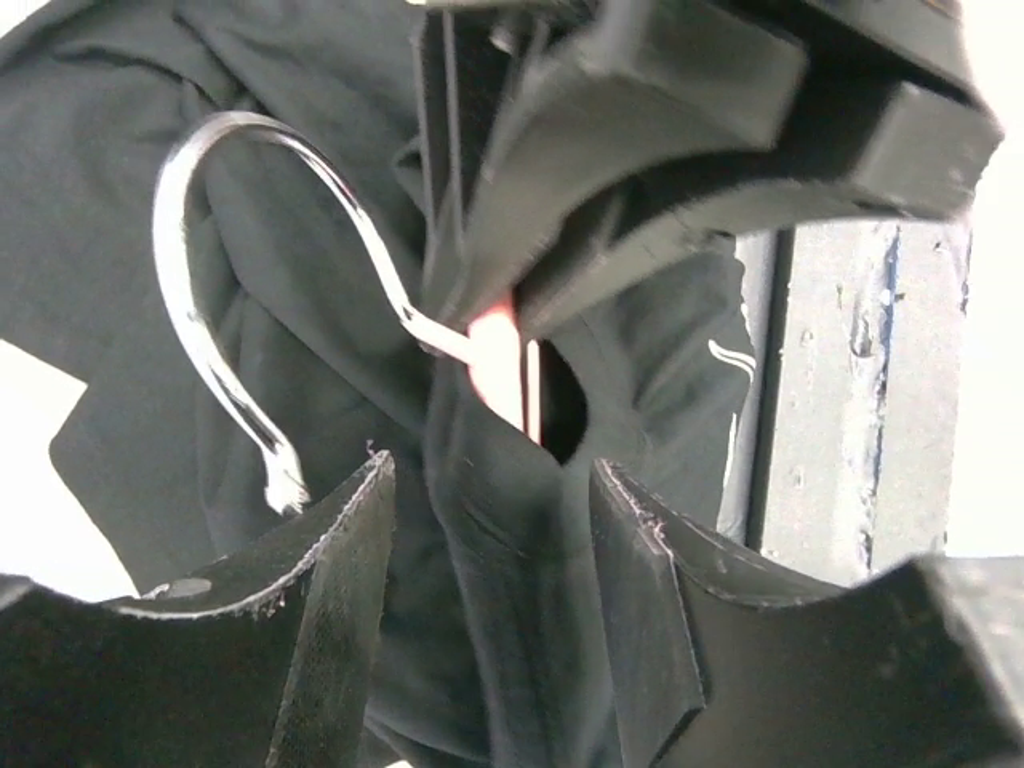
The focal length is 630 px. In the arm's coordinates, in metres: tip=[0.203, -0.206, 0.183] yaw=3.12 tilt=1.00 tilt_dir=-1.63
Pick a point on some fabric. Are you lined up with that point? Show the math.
Fabric: pixel (520, 660)
Spot straight below the gripper: (499, 464)
Offset right in the picture ≈ 0.005 m
Offset up in the picture ≈ -0.041 m
Picture right, in the arm's axes = (cos(yaw), sin(yaw)) = (cos(3.12), sin(3.12)) = (-1.000, 0.022)
Picture up, in the arm's axes = (-sin(yaw), cos(yaw)) = (-0.022, -1.000)
Move = offset right × picture right + offset up × picture up = 0.005 × (-1.000, 0.022) + (-0.041) × (-0.022, -1.000) = (-0.004, 0.041) m
Goal = tip + move = (0.203, -0.206) + (-0.004, 0.041) = (0.199, -0.165) m
Distance to move = √((-0.004)² + 0.041²) = 0.041 m
Lined up (within 0.02 m)? 0.041 ≥ 0.02, so no
